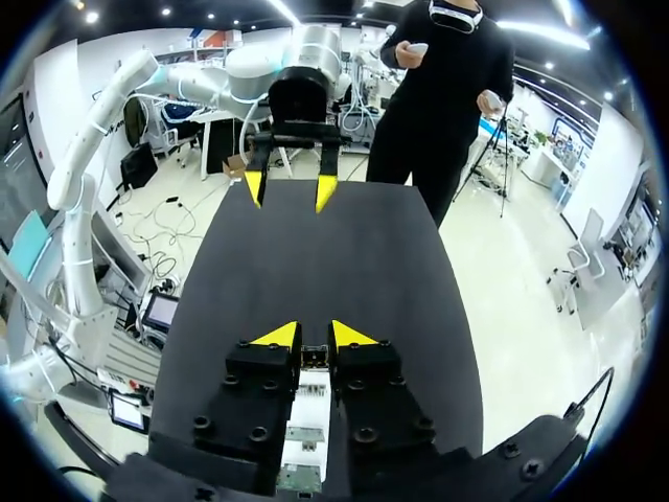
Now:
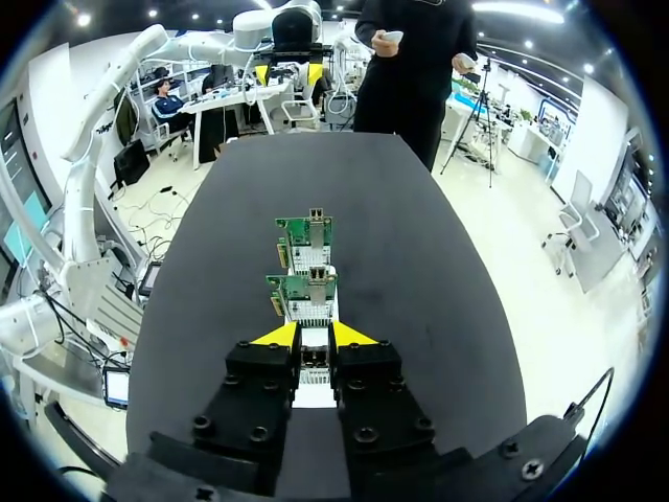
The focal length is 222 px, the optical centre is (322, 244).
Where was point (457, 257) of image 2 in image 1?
[452, 362]
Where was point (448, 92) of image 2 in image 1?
[473, 137]
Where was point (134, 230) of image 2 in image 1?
[138, 241]
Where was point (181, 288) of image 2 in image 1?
[189, 373]
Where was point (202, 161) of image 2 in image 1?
[210, 172]
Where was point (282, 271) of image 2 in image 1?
hidden
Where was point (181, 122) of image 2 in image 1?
[190, 129]
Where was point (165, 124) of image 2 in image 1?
[174, 130]
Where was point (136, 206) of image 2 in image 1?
[141, 214]
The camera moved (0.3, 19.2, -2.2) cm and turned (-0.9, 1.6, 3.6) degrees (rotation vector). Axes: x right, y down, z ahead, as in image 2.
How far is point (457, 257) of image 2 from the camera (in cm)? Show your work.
Same point in image 1: (452, 362)
Lens distortion: too large to triangulate
Depth: about 37.7 cm
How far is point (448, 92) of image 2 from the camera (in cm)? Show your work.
Same point in image 1: (473, 137)
Lens distortion: too large to triangulate
Depth: about 69.3 cm
